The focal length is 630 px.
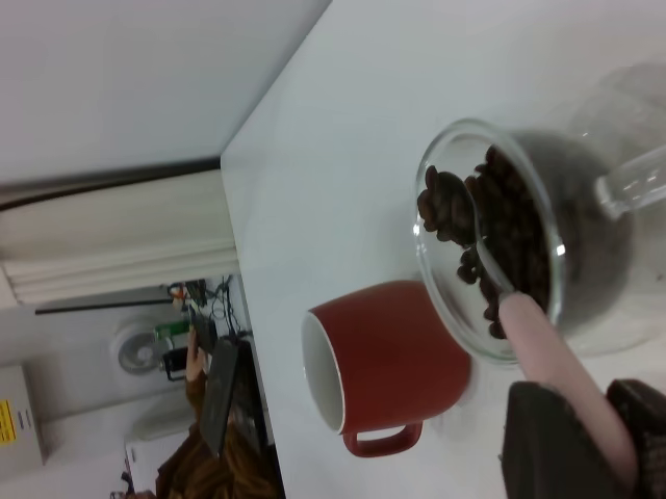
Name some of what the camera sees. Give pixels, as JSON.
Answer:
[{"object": "person", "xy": [213, 461]}]

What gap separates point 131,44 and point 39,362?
276.5 cm

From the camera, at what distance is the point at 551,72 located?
0.925ft

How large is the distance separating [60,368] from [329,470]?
2.56m

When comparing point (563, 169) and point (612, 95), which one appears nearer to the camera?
point (563, 169)

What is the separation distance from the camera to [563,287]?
0.20m

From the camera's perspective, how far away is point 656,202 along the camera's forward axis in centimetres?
20.4

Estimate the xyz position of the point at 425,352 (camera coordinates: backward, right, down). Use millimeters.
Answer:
(-375, 58, 58)

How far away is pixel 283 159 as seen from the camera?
0.68 meters

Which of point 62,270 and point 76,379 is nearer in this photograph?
point 62,270

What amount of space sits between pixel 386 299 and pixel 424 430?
14.3 cm

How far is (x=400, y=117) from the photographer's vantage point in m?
0.42

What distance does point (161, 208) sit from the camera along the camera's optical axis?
0.98m

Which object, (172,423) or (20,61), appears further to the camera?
(172,423)

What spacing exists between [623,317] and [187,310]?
2.36 meters

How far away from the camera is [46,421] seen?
295.7cm

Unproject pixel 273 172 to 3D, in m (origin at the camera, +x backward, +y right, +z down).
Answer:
(-0.732, -0.063, -0.097)

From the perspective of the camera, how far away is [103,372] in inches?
118.82
